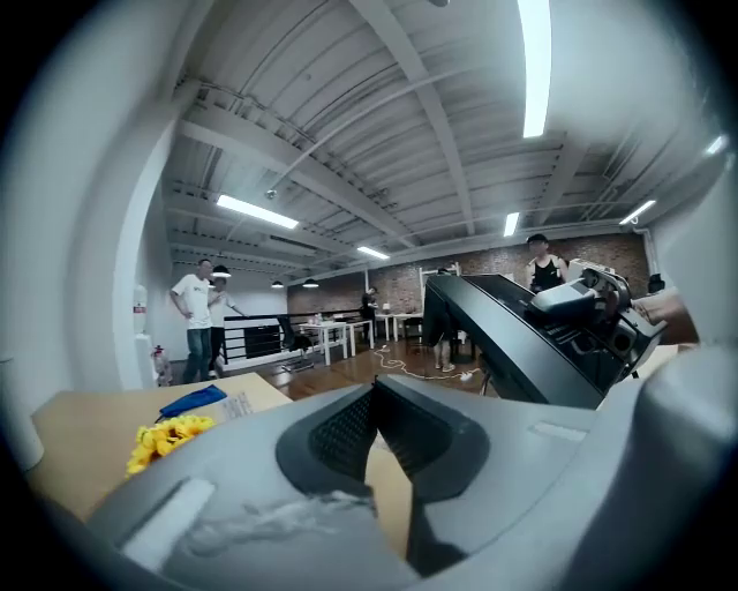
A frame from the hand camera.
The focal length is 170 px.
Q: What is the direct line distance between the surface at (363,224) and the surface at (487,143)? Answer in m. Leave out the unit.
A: 2.89
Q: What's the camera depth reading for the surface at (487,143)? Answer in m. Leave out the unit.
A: 1.54
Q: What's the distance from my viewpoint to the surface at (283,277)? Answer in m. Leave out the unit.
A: 5.40
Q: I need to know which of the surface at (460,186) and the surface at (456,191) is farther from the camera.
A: surface at (456,191)
